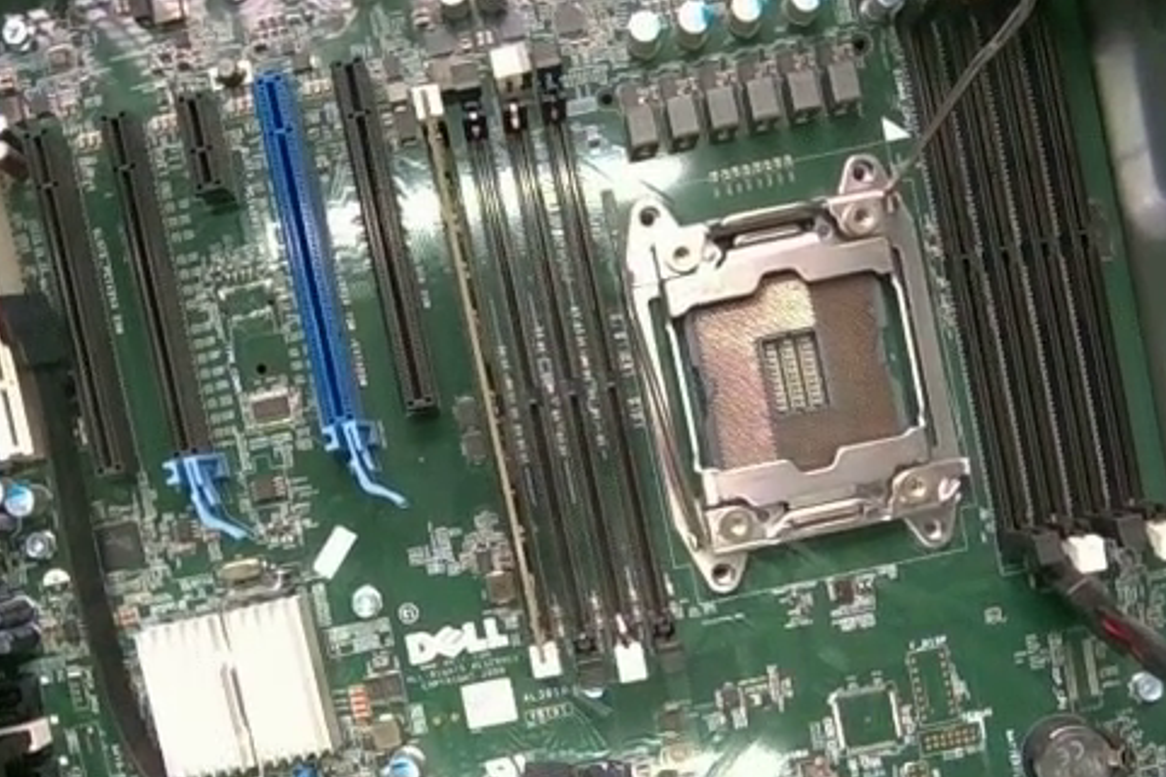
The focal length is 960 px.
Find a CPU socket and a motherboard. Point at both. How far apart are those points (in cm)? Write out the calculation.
CPU socket: pixel (797, 395), depth ≈ 24.6 cm
Motherboard: pixel (533, 403), depth ≈ 24.4 cm
Gap in the image plane ≈ 6.8 cm
Depth gap = 24.6 − 24.4 = 0.2 cm
Total distance = √(gap in the image plane² + depth gap²) = √(6.8² + 0.2²) = 6.8 cm
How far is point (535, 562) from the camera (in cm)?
24.7
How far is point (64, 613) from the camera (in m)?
0.254
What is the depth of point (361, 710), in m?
0.252
